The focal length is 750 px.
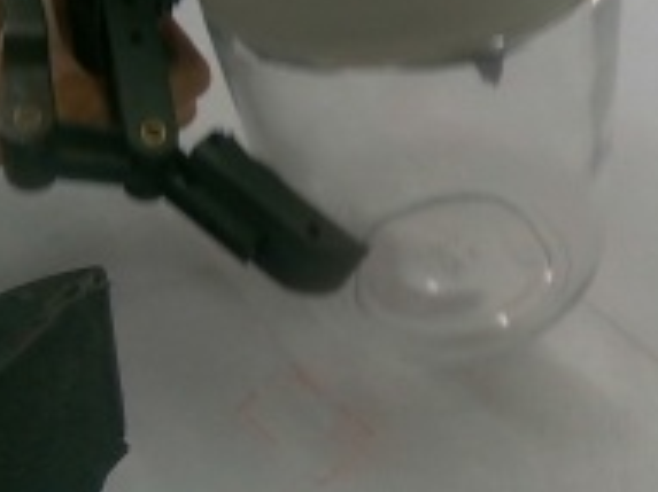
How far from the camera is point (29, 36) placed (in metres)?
0.148

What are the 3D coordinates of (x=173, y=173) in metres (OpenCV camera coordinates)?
(-0.030, -0.014, 0.154)

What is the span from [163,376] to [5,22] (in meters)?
0.159

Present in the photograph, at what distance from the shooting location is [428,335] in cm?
26.7

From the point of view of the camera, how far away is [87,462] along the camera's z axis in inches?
3.31

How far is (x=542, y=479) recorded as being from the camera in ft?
0.725

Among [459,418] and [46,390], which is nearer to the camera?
[46,390]

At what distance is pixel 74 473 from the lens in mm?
81

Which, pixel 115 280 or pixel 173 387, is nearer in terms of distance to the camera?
pixel 173 387

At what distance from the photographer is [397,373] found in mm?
259

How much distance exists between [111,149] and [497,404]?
0.150 meters

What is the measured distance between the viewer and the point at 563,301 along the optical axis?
0.264 m

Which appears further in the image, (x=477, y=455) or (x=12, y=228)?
(x=12, y=228)

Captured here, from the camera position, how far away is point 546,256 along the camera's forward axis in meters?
0.280

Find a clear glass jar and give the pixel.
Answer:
[449, 159]

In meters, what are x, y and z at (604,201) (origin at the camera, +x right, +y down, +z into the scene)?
(0.112, -0.018, 0.292)

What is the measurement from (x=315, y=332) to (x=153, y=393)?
61 mm

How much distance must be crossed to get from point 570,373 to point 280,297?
113 millimetres
